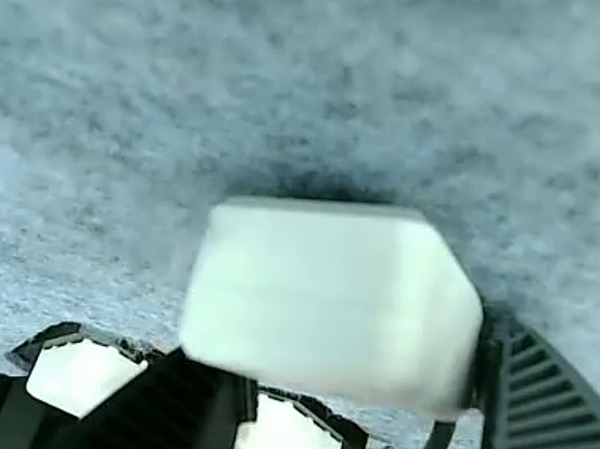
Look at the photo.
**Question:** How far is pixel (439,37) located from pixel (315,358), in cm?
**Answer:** 4 centimetres

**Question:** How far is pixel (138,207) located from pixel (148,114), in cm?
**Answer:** 3 centimetres

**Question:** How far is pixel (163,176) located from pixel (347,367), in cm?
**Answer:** 4 centimetres

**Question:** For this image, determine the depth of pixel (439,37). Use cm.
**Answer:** 7 centimetres

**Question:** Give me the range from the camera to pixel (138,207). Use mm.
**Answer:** 118 millimetres

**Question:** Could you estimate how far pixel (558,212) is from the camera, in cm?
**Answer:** 9 centimetres

